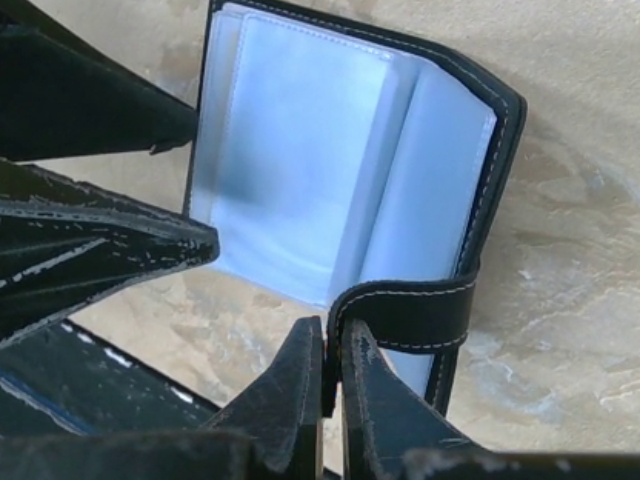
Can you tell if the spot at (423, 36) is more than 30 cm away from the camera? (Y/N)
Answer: N
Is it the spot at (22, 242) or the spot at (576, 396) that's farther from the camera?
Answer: The spot at (576, 396), I'd say.
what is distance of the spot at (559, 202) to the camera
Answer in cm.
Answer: 19.0 cm, roughly.
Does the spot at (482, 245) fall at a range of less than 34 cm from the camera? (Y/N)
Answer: Y
